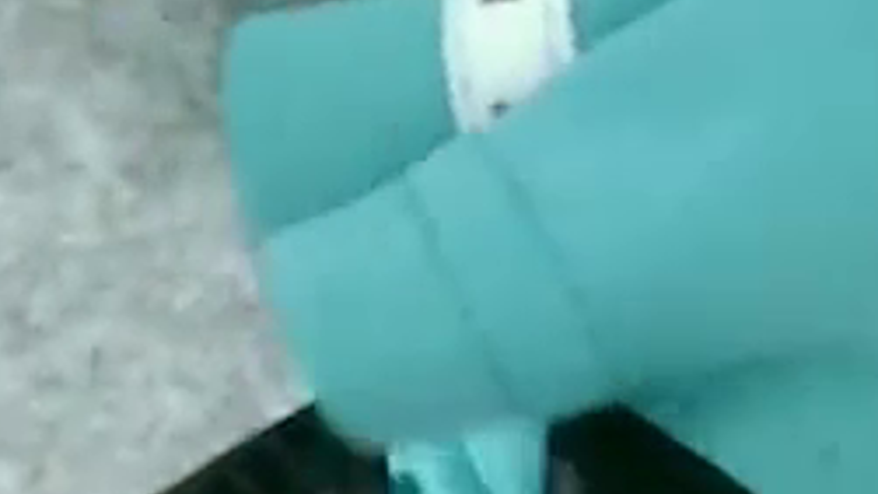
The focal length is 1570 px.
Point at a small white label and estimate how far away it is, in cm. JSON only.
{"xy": [508, 29], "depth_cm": 12.1}
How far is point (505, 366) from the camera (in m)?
0.113
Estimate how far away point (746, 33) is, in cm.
11.2
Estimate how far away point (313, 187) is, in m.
0.126
